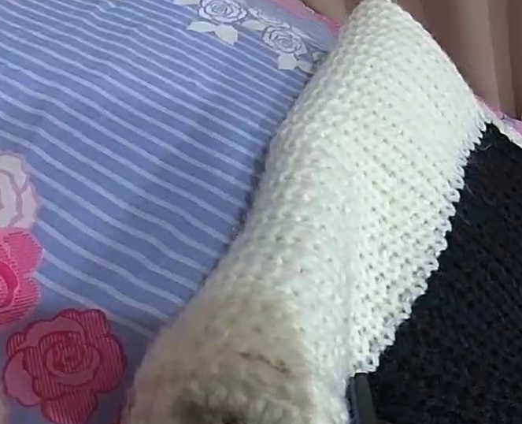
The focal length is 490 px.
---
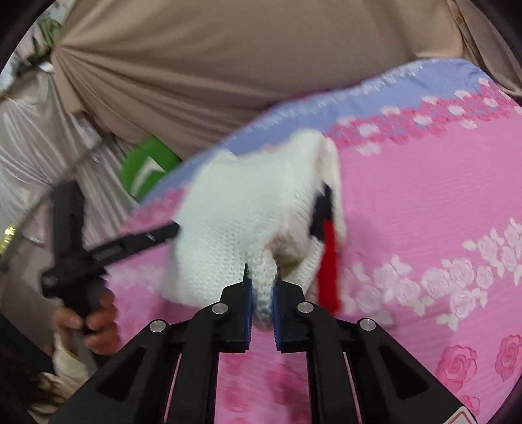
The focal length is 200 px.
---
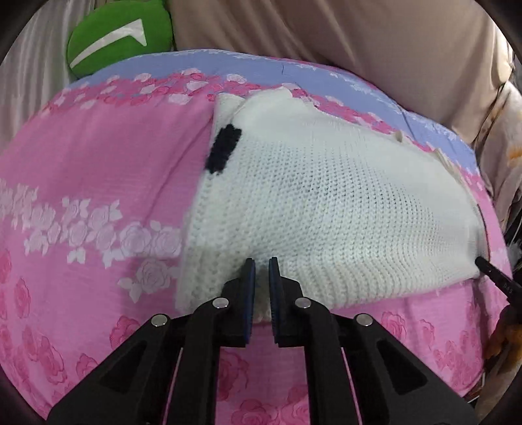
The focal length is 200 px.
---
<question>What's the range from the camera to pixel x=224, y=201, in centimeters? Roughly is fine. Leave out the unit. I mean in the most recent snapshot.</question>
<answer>13</answer>
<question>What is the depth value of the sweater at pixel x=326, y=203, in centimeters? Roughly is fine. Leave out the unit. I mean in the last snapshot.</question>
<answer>14</answer>
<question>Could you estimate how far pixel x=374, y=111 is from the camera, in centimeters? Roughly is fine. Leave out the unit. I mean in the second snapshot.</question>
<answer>31</answer>
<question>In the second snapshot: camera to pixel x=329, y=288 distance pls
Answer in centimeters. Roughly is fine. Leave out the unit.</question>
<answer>15</answer>
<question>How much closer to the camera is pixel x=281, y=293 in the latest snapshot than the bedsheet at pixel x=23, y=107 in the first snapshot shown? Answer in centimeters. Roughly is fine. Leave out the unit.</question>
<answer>5</answer>
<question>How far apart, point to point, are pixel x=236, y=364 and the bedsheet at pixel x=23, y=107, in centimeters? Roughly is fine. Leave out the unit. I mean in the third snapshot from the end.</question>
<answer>10</answer>
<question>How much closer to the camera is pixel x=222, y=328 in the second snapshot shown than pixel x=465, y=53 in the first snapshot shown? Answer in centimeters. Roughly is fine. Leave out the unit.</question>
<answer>26</answer>
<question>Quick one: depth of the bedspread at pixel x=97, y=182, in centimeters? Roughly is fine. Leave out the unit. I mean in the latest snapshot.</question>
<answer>15</answer>
